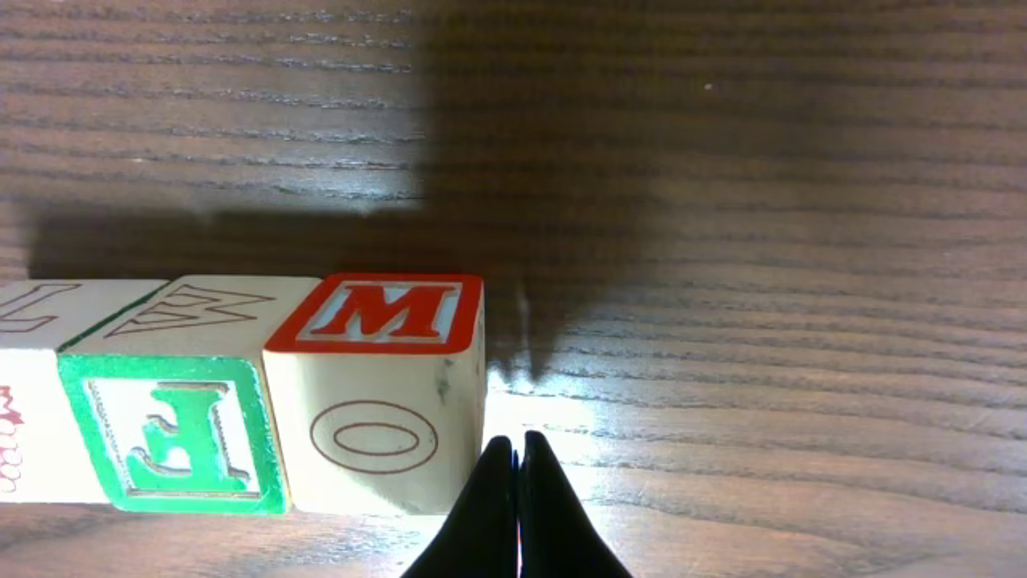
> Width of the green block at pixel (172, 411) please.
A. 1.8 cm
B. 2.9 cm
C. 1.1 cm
B
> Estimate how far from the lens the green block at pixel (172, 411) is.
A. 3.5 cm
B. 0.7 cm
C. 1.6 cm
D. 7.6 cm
D
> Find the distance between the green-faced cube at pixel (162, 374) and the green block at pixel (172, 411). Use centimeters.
0.6 cm
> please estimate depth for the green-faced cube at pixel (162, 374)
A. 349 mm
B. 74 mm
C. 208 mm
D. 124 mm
B
